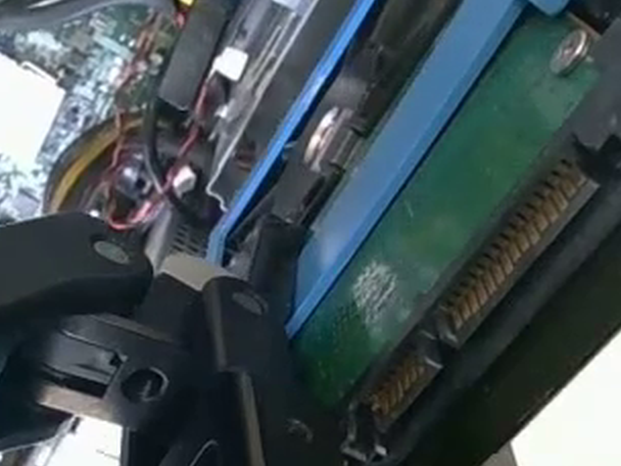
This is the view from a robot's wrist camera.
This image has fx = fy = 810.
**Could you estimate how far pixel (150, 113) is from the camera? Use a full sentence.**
Pixel (150, 113) has a depth from the camera of 0.316 m.

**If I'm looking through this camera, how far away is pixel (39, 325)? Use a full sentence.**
The camera depth at pixel (39, 325) is 0.098 m.

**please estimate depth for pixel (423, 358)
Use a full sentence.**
Along the camera's viewing axis, pixel (423, 358) is 0.102 m out.

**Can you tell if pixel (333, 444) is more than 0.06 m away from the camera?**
Yes.

